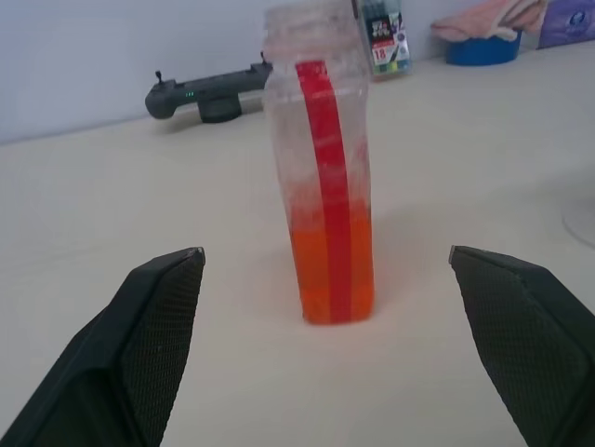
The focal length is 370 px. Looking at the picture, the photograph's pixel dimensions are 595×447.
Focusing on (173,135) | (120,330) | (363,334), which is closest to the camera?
(120,330)

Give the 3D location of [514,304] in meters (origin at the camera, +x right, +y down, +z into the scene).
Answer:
(0.044, 0.016, 0.073)

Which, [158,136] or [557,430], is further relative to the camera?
[158,136]

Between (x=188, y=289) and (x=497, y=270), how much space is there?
0.072 meters

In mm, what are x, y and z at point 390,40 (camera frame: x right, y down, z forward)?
(158, -310, 614)

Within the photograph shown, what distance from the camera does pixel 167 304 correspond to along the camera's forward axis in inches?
3.01

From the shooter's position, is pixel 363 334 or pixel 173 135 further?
pixel 173 135

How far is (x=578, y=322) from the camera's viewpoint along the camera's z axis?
6.2 cm

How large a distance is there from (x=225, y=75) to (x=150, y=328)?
56.3cm

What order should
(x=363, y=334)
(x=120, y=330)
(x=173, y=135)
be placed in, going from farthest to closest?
(x=173, y=135) > (x=363, y=334) > (x=120, y=330)

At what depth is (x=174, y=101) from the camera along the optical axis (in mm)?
522

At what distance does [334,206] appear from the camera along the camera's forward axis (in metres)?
0.174

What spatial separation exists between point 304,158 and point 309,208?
0.95 inches

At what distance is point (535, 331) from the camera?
0.067 metres

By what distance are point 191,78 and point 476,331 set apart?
2.117 feet

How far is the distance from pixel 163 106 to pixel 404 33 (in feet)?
1.363

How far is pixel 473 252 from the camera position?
0.308ft

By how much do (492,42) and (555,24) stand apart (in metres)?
0.154

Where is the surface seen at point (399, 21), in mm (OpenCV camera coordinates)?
(172, -342, 615)

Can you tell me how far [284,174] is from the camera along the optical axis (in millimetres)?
175

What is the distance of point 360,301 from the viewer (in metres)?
0.202

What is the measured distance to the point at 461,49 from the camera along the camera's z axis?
0.638 m

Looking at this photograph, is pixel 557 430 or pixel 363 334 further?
pixel 363 334
